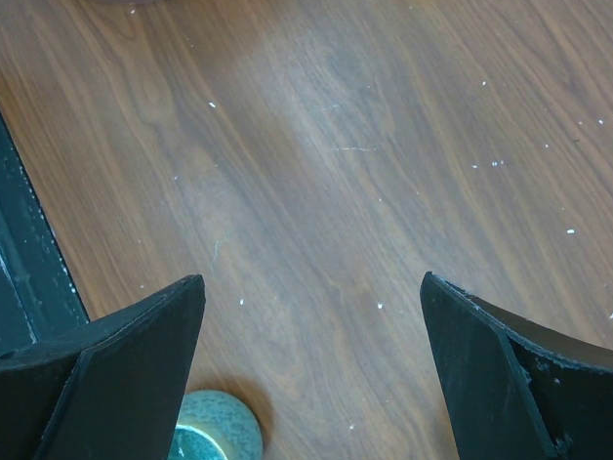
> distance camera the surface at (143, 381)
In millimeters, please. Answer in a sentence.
Seen from the camera, the surface at (143, 381) lies at a depth of 97 mm.
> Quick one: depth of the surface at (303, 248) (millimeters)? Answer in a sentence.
The surface at (303, 248) appears at a camera distance of 392 mm.
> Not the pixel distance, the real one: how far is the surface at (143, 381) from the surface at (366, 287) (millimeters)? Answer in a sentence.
The surface at (143, 381) and the surface at (366, 287) are 301 mm apart.
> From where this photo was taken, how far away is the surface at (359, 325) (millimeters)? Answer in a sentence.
The picture puts the surface at (359, 325) at a depth of 377 mm.
